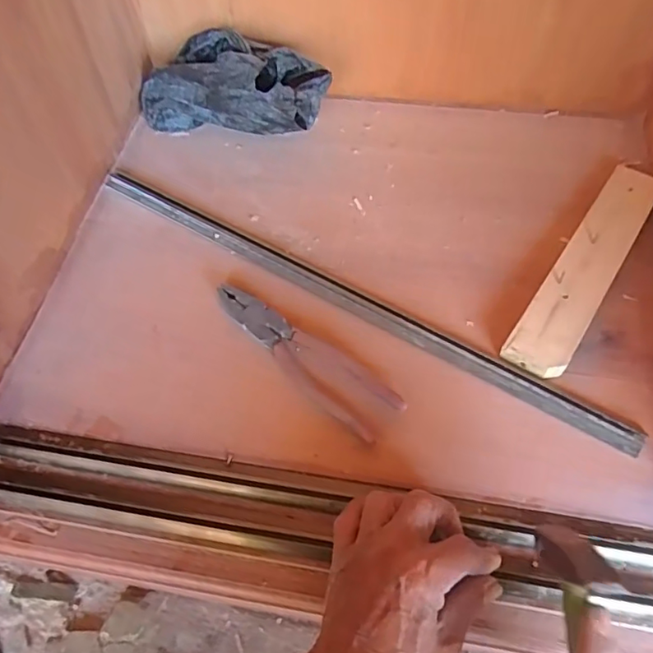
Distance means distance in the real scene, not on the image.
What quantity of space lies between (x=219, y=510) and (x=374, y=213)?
320 millimetres

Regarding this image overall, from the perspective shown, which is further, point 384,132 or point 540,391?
point 384,132

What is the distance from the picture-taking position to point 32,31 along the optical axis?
45.9 cm

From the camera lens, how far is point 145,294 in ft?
1.674

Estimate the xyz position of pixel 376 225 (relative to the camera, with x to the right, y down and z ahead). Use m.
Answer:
(0.050, -0.101, 0.552)

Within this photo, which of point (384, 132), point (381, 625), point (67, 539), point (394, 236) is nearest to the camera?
point (381, 625)

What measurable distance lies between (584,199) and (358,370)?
11.72 inches

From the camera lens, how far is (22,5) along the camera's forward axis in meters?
0.443

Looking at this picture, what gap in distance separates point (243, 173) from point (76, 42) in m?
0.195

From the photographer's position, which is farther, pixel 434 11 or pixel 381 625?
pixel 434 11

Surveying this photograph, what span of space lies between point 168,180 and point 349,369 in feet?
1.012

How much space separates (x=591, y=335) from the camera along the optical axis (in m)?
0.477

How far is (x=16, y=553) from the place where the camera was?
0.424m

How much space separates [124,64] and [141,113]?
5.4 centimetres

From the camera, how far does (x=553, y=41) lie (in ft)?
1.863

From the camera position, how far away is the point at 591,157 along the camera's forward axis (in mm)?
585

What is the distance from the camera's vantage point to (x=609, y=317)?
486mm

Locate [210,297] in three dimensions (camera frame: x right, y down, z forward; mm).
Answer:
(-106, -27, 503)

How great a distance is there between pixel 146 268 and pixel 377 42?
13.64 inches

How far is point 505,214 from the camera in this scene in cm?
54.8

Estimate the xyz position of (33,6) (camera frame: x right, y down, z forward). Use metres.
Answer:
(-0.243, -0.265, 0.456)

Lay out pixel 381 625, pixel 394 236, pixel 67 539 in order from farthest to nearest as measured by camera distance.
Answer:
pixel 394 236
pixel 67 539
pixel 381 625
